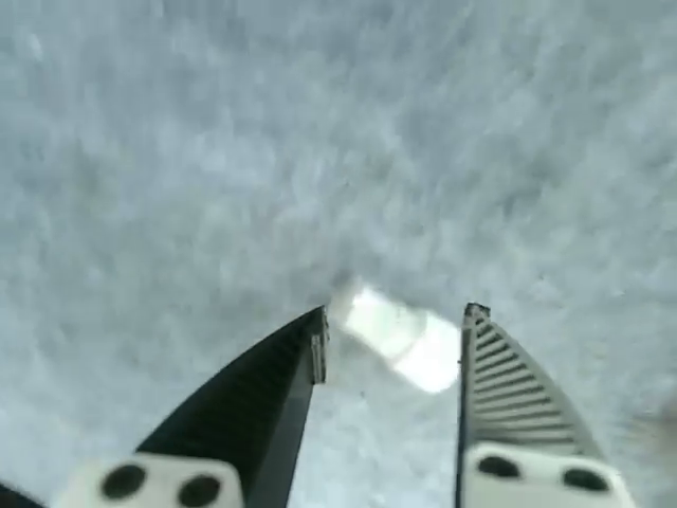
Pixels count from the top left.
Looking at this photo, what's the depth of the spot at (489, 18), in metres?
~0.10 metres
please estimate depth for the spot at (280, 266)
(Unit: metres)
~0.15 metres
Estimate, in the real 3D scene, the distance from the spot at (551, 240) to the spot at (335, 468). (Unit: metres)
~0.15 metres
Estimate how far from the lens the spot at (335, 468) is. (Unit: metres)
~0.22 metres
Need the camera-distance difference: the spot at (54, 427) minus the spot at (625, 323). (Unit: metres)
~0.08 metres
